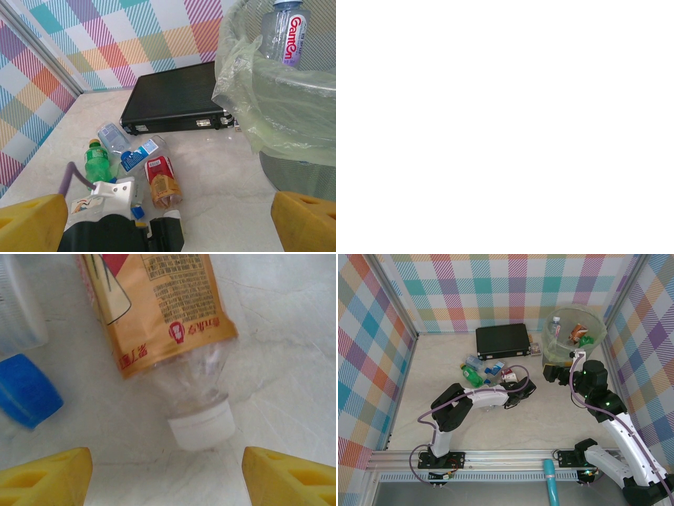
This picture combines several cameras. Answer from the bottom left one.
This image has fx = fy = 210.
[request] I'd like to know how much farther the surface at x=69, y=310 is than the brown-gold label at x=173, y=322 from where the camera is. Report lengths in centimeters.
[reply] around 4.7 cm
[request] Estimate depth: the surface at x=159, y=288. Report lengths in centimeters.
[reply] around 7.1 cm
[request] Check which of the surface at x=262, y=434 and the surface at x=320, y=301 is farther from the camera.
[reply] the surface at x=320, y=301
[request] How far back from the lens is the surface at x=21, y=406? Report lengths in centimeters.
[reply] around 8.0 cm
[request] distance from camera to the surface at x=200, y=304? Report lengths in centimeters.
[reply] around 7.4 cm
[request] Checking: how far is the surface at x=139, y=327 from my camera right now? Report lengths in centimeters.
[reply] around 7.4 cm
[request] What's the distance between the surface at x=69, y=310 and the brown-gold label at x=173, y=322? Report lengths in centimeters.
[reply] around 7.7 cm
